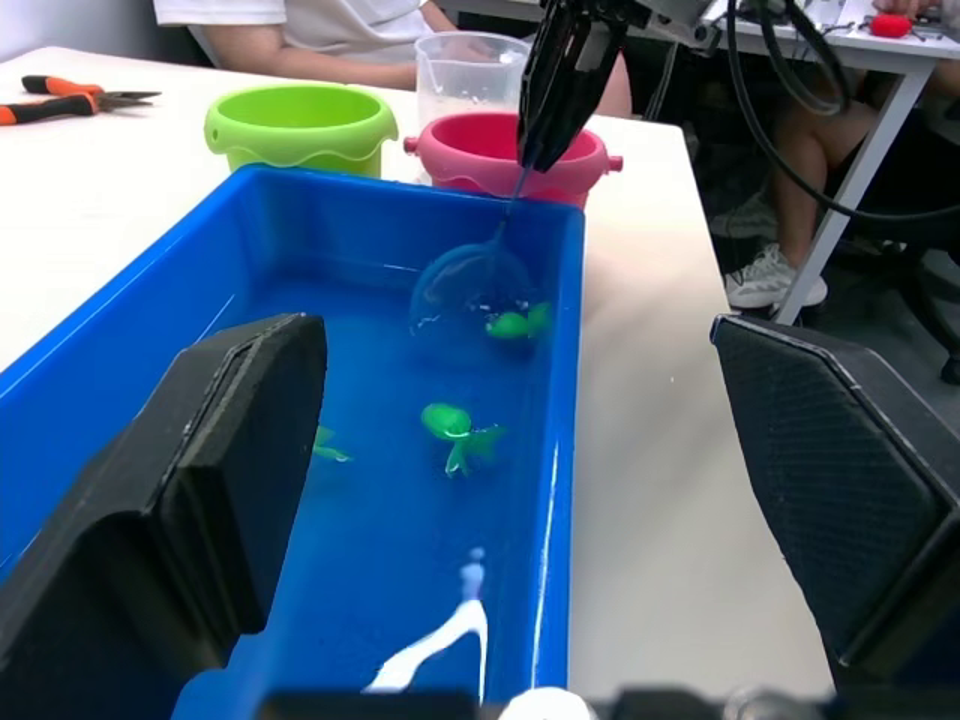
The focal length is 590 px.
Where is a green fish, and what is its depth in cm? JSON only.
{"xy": [441, 419], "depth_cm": 25.1}
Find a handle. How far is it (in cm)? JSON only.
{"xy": [45, 111], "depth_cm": 54.0}
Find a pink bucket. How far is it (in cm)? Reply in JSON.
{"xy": [468, 165], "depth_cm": 30.1}
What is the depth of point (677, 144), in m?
0.62
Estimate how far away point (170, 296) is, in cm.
26.0
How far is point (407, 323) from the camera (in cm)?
32.1
